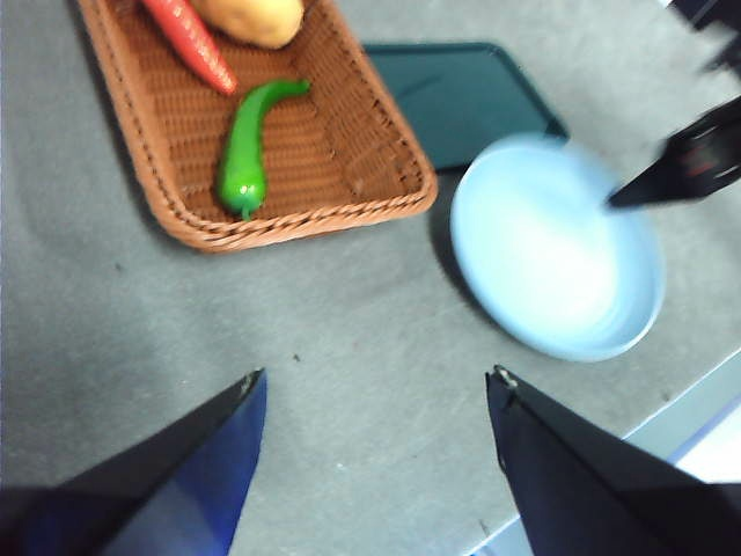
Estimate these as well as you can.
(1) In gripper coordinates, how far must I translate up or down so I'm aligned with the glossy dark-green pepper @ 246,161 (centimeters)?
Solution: It's 2.3 centimeters up.
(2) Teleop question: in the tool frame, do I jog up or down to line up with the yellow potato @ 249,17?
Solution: The gripper should go up.
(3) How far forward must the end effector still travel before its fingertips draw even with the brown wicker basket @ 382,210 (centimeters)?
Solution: I'd say 22.4 centimeters.
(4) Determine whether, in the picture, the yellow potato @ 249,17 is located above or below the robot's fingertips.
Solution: The yellow potato @ 249,17 appears above the robot's fingertips in the picture.
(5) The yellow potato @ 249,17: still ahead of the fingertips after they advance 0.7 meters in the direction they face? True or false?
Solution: False.
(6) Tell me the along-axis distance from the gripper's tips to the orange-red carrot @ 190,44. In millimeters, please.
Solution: 305 millimeters along the approach axis.
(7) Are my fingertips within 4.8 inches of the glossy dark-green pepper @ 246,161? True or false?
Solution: False.
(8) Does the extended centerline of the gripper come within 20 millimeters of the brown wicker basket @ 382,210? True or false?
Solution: True.
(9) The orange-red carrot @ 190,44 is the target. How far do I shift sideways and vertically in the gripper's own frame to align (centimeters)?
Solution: You'd move 13.7 centimeters left and 9.7 centimeters up.
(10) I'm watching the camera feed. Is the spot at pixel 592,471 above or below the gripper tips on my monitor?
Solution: The spot at pixel 592,471 appears below the gripper tips in the photo.
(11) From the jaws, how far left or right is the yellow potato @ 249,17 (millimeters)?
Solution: 101 millimeters left, roughly.
